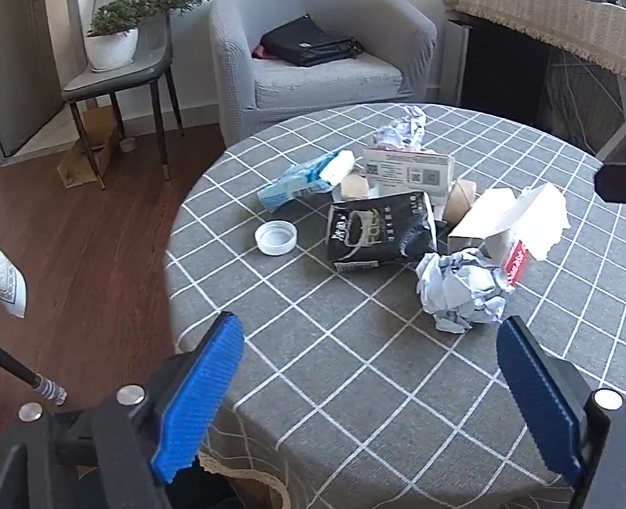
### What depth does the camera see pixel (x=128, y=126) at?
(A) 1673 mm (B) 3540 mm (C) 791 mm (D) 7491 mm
A

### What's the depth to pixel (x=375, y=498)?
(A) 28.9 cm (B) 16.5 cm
B

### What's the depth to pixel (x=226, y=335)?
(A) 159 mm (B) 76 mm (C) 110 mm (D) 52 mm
C

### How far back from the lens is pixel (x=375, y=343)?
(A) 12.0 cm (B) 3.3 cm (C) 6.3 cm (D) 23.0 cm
D

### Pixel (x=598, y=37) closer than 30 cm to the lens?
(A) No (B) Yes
A

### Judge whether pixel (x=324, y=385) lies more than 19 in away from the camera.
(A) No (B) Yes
A

